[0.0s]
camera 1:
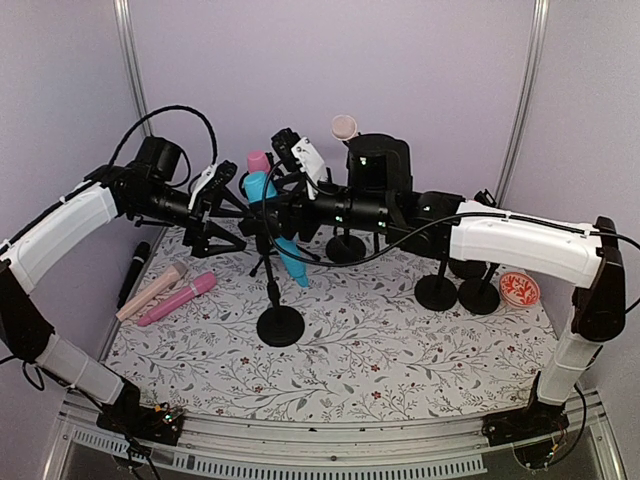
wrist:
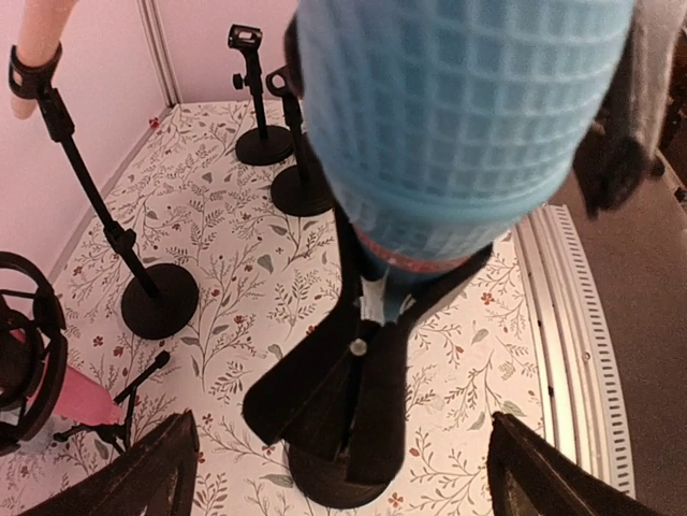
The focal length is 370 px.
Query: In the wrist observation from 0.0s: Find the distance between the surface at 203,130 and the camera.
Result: 69.7 cm
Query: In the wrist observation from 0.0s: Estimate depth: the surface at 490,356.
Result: 40.0 cm
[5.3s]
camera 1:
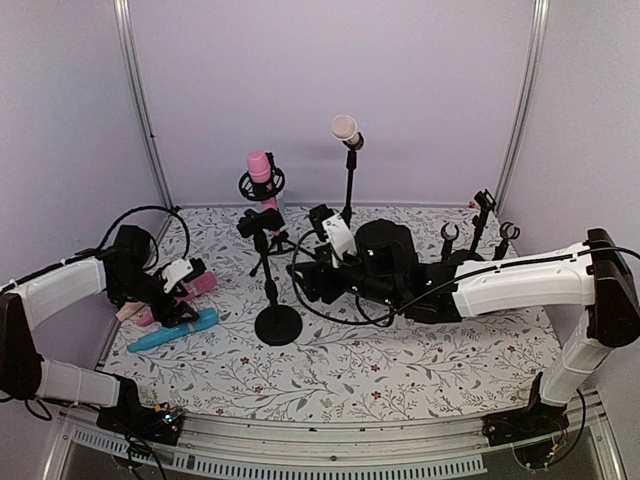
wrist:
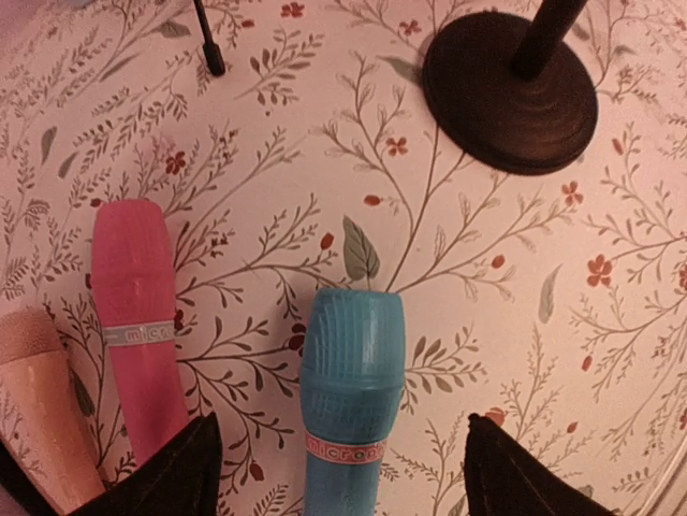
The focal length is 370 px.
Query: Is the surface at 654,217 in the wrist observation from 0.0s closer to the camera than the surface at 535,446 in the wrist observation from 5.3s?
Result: no
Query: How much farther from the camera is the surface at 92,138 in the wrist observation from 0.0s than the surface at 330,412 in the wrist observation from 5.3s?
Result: 43.3 cm
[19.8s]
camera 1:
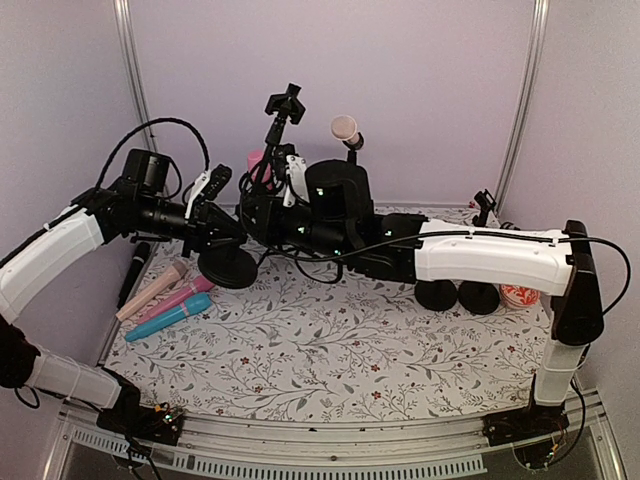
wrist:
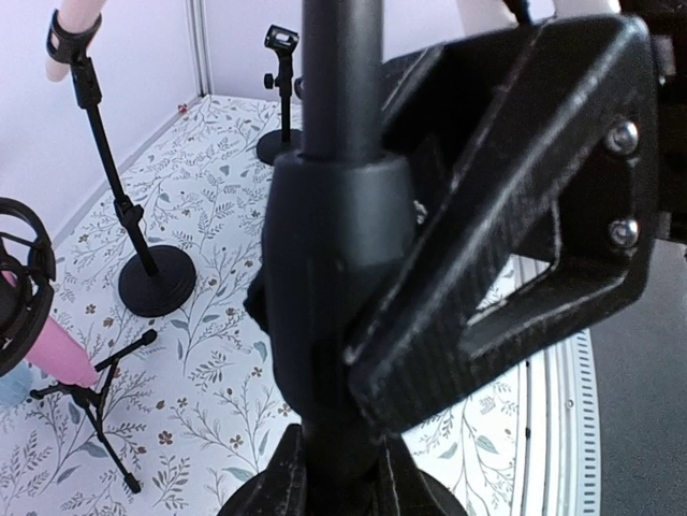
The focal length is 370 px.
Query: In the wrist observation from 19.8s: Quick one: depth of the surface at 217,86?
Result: 85.7 cm
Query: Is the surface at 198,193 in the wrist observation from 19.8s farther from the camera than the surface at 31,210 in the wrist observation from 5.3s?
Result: yes
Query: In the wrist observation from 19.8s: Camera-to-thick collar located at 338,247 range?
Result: 4.8 cm
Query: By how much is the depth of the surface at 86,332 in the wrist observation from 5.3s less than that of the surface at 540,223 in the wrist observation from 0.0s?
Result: 34.3 cm
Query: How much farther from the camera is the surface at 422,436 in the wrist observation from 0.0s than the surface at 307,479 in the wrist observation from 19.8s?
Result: 28.0 cm
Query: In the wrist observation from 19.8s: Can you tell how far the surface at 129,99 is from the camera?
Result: 60.2 cm
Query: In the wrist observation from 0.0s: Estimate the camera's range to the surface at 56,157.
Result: 47.9 cm
